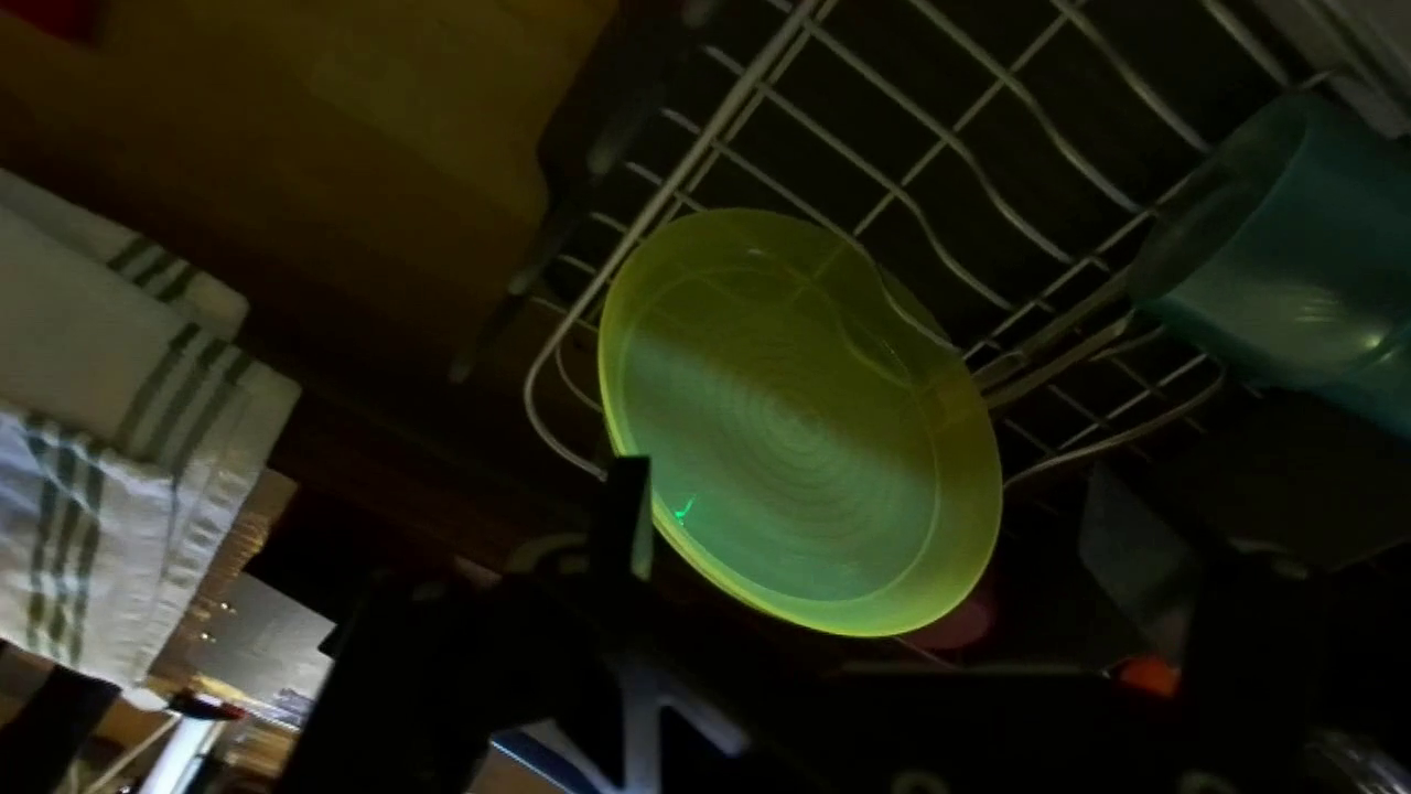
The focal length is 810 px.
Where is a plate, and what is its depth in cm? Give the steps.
Location: (793, 430)
Edge pixels: (629, 259), (965, 596)
Size in the image = √((965 - 629)² + (596 - 259)²) = 476 px
Real size ≈ 18.1 cm
Distance = focal length × real size / size in the image = 810 × 18.1 / 476 = 30.8 cm
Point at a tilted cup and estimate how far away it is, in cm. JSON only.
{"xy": [1289, 266], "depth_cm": 26.2}
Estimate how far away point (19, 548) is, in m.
0.400
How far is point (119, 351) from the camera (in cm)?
32.6
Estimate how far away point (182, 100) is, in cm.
41.0
